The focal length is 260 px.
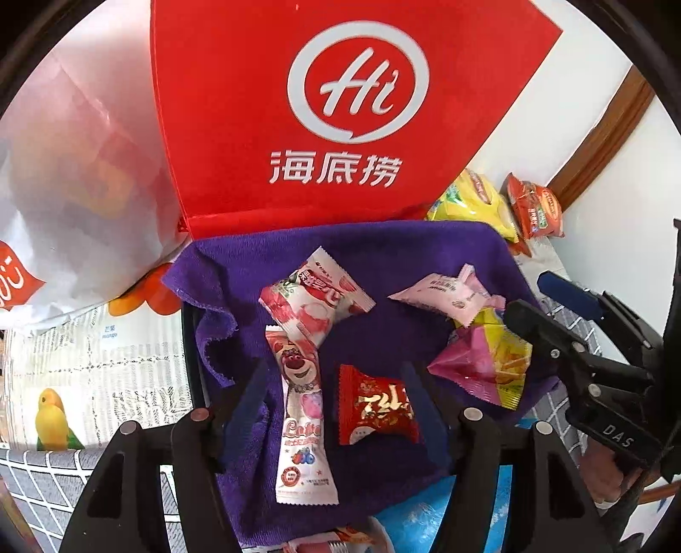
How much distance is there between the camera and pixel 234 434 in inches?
2.86

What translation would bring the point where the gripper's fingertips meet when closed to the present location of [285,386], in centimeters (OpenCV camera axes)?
(-3.1, 2.3, 2.7)

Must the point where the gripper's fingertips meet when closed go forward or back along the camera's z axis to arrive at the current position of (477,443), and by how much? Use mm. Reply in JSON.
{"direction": "back", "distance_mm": 72}

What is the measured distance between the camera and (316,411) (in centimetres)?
15.0

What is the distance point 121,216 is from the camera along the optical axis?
0.129 m

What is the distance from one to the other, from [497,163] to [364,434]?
0.447 metres

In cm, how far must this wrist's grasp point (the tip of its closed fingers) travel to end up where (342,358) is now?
6.7

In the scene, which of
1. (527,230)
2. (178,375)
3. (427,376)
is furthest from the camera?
(527,230)

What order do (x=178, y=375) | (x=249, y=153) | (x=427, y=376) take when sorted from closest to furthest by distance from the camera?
(x=427, y=376) → (x=249, y=153) → (x=178, y=375)

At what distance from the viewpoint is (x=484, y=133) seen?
0.149 metres

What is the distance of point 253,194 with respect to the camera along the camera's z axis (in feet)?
0.554

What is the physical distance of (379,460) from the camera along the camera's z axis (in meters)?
0.156

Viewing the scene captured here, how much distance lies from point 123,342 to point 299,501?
177mm

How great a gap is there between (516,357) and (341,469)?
15.5cm

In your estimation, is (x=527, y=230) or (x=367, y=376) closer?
(x=367, y=376)

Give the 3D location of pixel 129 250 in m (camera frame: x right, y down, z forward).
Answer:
(-0.154, -0.033, 0.150)

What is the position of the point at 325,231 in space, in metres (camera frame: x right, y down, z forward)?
(-0.007, -0.052, 0.210)

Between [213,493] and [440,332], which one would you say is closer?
[213,493]

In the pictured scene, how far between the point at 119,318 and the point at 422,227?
29.2 cm

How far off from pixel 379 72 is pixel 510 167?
40.2 centimetres

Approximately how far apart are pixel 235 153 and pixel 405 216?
16.1 centimetres

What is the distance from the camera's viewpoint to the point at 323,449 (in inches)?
5.55

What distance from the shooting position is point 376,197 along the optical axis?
20.2 cm

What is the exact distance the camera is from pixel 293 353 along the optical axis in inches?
6.72

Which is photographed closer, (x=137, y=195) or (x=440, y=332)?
(x=137, y=195)

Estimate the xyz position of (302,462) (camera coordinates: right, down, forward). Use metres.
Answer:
(-0.019, 0.099, 0.132)

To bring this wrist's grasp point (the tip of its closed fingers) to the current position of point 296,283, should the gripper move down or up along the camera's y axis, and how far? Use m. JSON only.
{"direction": "up", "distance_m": 0.043}
